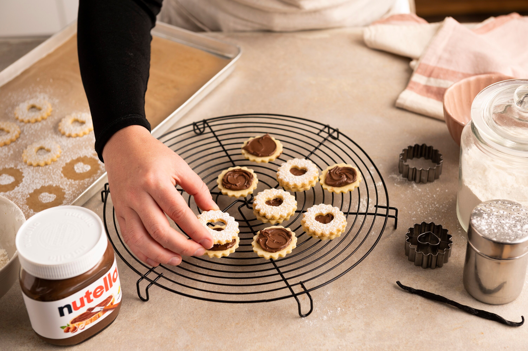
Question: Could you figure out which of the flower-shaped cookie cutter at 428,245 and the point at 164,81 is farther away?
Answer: The point at 164,81

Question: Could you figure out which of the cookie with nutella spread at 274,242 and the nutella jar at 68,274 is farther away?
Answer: The cookie with nutella spread

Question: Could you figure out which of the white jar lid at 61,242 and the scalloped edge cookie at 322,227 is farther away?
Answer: The scalloped edge cookie

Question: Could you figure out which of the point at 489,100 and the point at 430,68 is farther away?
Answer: The point at 430,68

